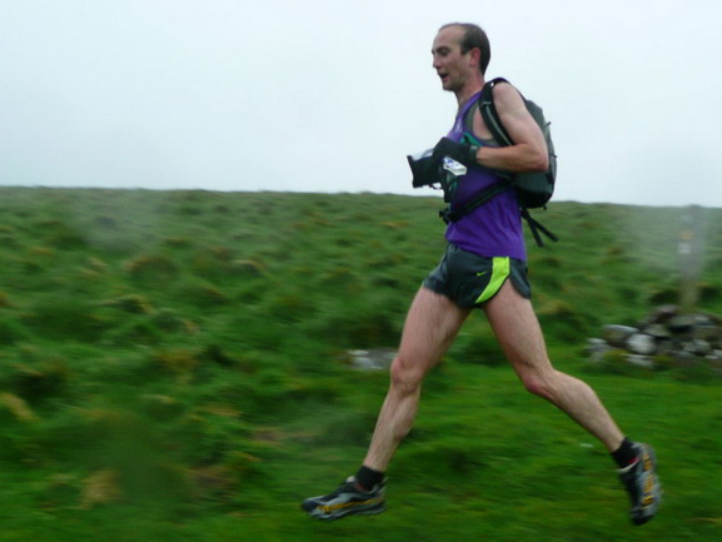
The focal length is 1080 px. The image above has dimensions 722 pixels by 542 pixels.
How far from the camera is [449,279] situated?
463 cm

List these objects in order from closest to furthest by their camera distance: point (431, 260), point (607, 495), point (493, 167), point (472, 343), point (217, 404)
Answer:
point (493, 167)
point (607, 495)
point (217, 404)
point (472, 343)
point (431, 260)

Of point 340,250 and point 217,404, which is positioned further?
point 340,250

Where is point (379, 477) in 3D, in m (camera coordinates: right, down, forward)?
(0.08, 0.91, 4.73)

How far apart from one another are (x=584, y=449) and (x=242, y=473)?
1903 millimetres

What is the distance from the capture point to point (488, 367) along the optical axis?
27.0 feet

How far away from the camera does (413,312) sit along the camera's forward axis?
4.71 metres

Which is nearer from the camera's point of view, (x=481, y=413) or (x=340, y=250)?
(x=481, y=413)

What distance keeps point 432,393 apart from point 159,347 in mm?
2116

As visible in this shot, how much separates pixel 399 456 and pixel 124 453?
57.7 inches

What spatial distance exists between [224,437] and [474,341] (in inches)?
126

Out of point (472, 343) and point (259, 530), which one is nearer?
point (259, 530)

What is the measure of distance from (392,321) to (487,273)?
4261 millimetres

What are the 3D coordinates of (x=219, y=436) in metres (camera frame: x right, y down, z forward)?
(-0.76, 0.89, 5.83)

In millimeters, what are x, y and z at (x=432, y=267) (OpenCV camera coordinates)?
(843, -44, 12709)

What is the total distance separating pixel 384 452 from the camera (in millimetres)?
4737

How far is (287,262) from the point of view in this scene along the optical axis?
12754 millimetres

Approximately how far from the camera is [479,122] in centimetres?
454

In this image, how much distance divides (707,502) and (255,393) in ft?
9.37

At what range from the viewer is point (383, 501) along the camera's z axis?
15.6ft

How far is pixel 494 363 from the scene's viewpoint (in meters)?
8.34

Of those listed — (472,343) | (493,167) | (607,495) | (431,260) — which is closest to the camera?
(493,167)

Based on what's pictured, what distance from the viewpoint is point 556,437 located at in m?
6.12
